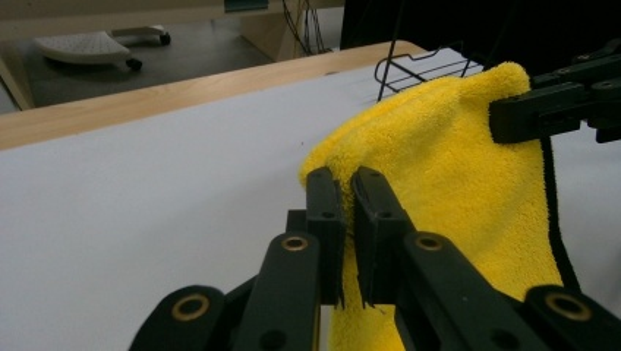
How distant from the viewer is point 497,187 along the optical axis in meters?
0.159

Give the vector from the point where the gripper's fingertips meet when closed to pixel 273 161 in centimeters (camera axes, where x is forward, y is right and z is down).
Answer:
(19.7, -4.6, -2.1)

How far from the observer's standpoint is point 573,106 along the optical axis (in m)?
0.154

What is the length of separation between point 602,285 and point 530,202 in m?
0.172

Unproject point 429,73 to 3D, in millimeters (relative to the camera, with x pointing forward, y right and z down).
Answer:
(504, 189, -162)

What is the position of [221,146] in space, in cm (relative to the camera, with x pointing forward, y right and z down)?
(31.7, -8.9, -2.9)

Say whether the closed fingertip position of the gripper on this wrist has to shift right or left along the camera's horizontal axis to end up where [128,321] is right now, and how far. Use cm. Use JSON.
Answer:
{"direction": "left", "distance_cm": 12.0}

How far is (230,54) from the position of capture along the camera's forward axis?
1821mm

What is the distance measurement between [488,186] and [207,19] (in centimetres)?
144.1

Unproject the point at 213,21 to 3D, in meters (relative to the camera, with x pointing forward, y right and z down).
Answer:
(2.134, -0.660, -1.045)

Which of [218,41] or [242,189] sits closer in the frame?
[242,189]

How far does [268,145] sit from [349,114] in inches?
4.60

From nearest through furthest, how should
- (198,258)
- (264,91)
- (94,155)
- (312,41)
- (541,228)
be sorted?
(541,228) → (198,258) → (94,155) → (264,91) → (312,41)

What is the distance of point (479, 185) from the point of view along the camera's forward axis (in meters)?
0.159

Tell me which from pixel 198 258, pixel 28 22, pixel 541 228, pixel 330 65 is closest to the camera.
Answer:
pixel 541 228

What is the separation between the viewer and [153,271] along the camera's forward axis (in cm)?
21.5

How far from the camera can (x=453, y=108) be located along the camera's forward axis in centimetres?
15.6

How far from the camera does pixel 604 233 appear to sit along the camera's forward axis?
29.4 centimetres

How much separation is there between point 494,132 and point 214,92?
0.352 m

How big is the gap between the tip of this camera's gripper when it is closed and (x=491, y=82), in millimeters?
104

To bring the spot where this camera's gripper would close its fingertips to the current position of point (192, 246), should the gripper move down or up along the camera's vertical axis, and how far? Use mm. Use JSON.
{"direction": "down", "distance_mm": 45}

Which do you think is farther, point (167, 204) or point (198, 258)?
point (167, 204)

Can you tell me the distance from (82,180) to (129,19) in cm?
117.9

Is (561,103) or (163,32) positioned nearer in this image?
(561,103)

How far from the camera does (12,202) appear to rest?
241 mm

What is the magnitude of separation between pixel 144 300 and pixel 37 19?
1280 millimetres

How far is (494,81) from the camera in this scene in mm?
155
